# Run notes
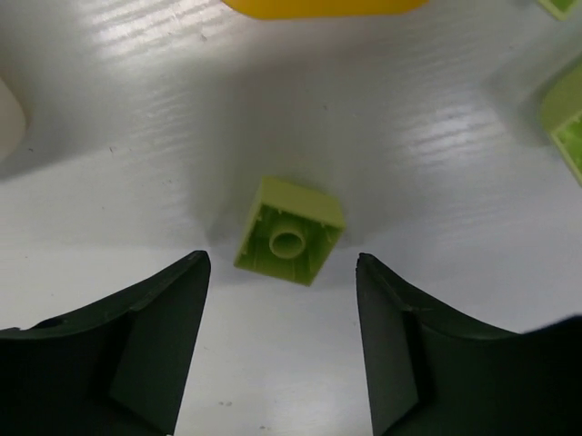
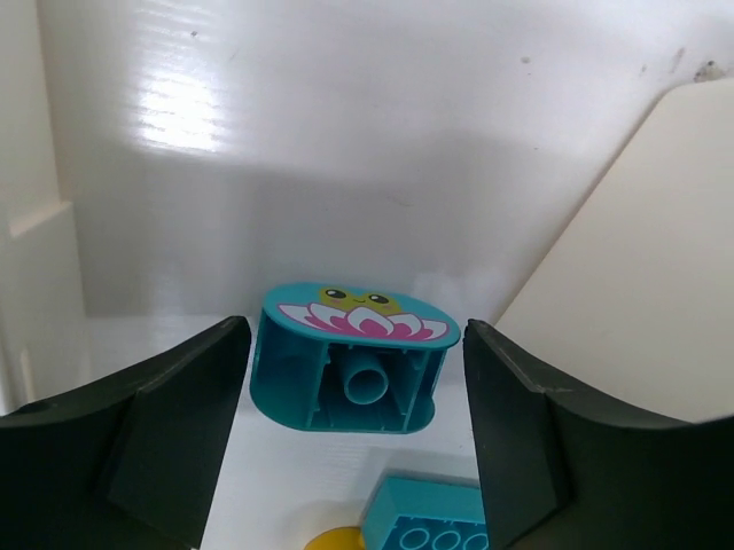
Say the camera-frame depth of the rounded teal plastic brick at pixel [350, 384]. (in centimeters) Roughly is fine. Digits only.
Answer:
13
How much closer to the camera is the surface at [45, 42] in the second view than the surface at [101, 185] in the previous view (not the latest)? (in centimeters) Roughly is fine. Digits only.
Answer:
2
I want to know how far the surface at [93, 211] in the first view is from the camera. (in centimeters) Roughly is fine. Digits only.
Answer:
15
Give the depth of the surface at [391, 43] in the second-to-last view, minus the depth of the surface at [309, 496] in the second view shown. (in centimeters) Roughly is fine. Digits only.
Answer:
-8
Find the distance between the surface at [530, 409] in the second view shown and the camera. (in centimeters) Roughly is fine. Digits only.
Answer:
8
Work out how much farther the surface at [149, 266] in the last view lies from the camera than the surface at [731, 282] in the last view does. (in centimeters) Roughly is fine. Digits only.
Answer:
4
